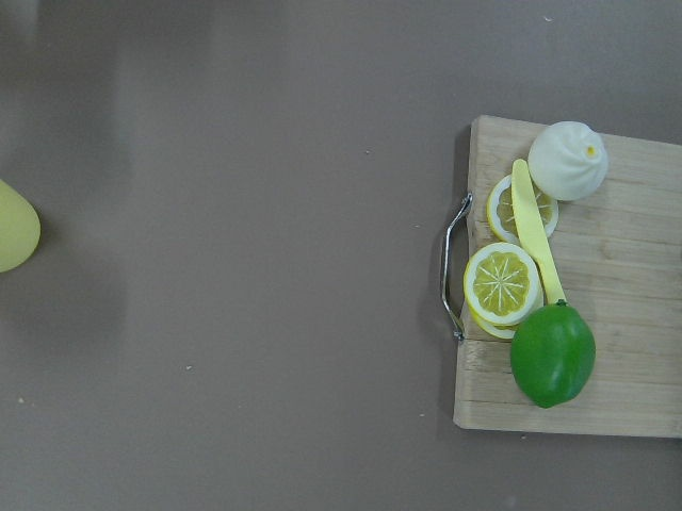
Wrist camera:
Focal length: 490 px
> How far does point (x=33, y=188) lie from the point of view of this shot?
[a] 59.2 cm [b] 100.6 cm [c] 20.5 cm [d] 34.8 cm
[d]
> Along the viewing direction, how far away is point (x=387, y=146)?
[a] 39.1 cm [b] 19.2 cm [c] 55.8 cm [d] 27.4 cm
[a]
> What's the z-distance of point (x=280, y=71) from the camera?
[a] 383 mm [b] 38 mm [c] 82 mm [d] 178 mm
[a]
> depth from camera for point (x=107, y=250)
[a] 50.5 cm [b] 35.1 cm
[b]
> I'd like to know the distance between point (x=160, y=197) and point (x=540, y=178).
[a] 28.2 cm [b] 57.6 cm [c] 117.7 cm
[a]
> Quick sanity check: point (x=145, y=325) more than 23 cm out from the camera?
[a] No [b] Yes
[b]
